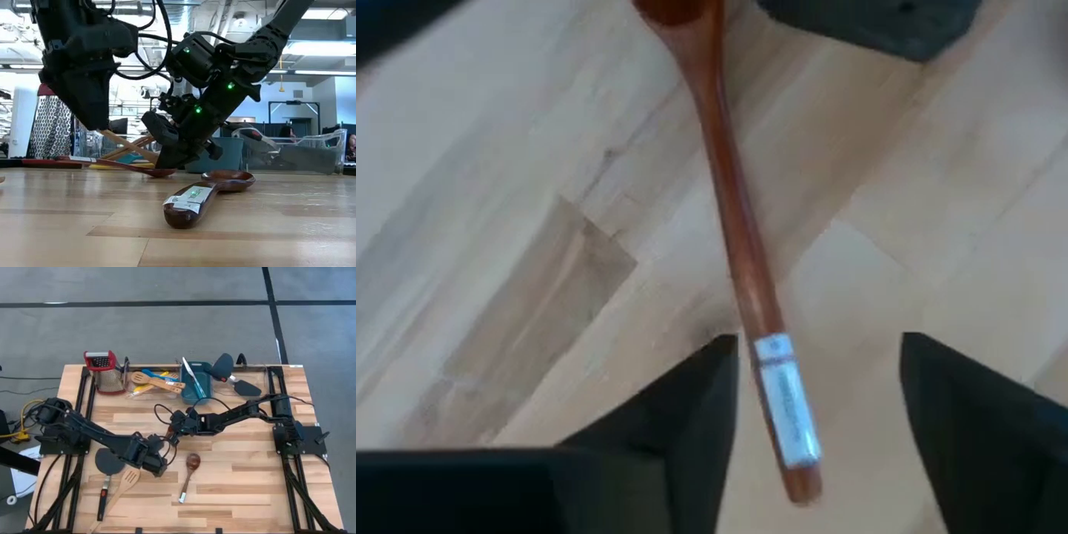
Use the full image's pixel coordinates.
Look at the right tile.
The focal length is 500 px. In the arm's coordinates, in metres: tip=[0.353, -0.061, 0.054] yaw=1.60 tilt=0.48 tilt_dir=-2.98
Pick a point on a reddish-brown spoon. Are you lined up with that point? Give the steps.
Reddish-brown spoon: pixel (738, 233)
Where the gripper would land: (821, 347)
Offset right in the image ≈ -0.028 m
Offset up in the image ≈ 0.039 m
Image right, in the arm's axes = (cos(yaw), sin(yaw)) = (cos(1.60), sin(1.60)) = (-0.029, 1.000)
Image up, in the arm's axes = (-sin(yaw), cos(yaw)) = (-1.000, -0.029)
Move = offset right × image right + offset up × image up = -0.028 × (-0.029, 1.000) + 0.039 × (-1.000, -0.029) = (-0.038, -0.029) m
Goal = tip + move = (0.353, -0.061) + (-0.038, -0.029) = (0.315, -0.090) m
Length of the move = √((-0.038)² + (-0.029)²) = 0.048 m
Lined up (within 0.02 m)? 0.048 ≥ 0.02, so no
